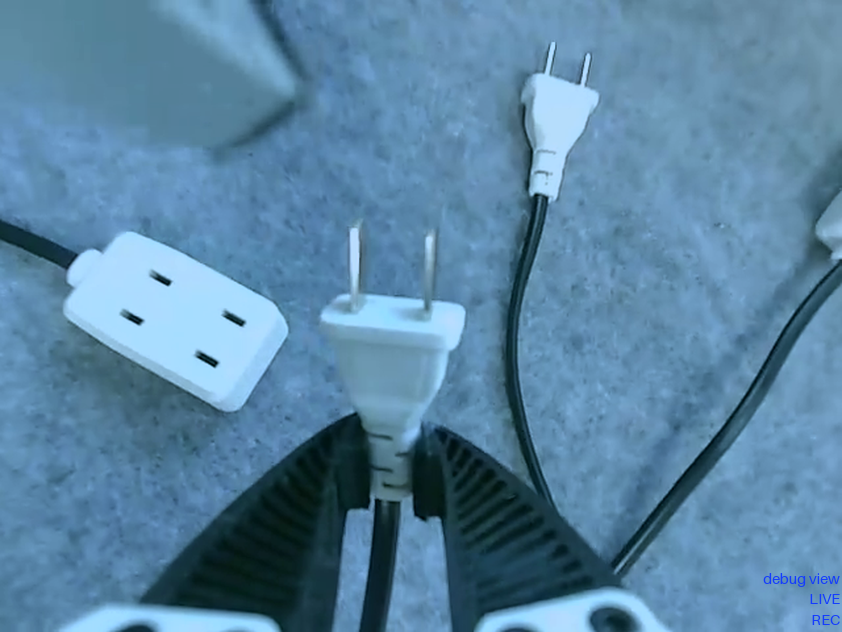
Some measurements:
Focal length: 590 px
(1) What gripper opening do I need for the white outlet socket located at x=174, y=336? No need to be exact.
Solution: about 29 mm
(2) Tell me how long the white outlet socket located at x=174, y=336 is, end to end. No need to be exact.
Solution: about 57 mm
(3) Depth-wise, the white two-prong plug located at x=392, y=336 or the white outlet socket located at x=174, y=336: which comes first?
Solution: the white two-prong plug
